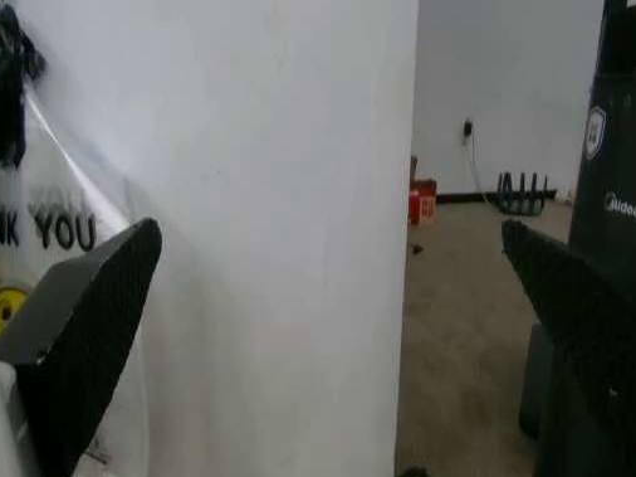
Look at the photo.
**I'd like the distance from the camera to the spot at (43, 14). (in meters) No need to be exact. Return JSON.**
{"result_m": 0.44}

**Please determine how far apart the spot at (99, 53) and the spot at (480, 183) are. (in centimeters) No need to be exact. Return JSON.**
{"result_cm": 277}

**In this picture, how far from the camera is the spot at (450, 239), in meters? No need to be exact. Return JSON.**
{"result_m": 2.25}

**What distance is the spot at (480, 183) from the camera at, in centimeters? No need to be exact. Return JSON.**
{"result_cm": 287}

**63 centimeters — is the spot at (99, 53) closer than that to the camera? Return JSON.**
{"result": true}

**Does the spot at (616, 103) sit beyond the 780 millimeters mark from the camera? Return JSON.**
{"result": false}

